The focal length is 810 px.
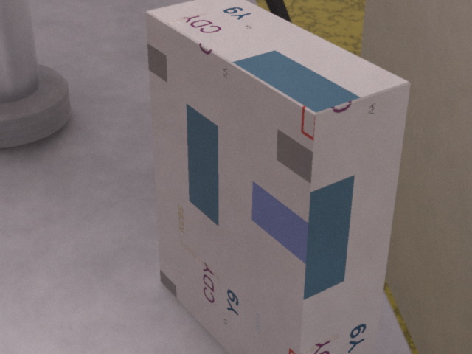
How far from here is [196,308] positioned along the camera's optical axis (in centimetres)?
54.4

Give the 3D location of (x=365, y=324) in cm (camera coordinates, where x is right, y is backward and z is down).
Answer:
(7.5, -47.1, 8.6)

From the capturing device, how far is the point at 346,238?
1.388 feet

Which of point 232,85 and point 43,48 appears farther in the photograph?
point 43,48

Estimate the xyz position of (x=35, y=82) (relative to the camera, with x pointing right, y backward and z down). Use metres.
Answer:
(-0.187, -0.762, -0.089)

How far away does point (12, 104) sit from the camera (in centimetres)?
74.2

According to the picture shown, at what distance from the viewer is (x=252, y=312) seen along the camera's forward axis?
1.567ft

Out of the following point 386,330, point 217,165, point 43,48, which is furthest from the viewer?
point 43,48

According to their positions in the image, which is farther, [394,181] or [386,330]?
[386,330]

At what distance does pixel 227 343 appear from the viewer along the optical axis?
1.705ft

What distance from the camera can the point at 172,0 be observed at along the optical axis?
3.534 feet

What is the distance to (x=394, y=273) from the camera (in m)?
1.535

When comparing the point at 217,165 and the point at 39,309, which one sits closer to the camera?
the point at 217,165

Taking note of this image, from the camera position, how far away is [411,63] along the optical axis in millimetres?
1364

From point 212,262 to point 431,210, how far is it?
34.56 inches

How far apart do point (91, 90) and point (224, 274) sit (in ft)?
1.344

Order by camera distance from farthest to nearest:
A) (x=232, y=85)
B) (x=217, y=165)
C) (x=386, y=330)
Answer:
1. (x=386, y=330)
2. (x=217, y=165)
3. (x=232, y=85)

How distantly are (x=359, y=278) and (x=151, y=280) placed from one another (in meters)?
0.190

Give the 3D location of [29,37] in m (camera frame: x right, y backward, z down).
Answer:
(-0.187, -0.738, -0.126)

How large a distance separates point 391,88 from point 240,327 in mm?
186

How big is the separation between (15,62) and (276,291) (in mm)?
397

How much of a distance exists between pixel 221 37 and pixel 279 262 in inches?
4.96

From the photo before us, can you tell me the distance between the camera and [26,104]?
0.742 m
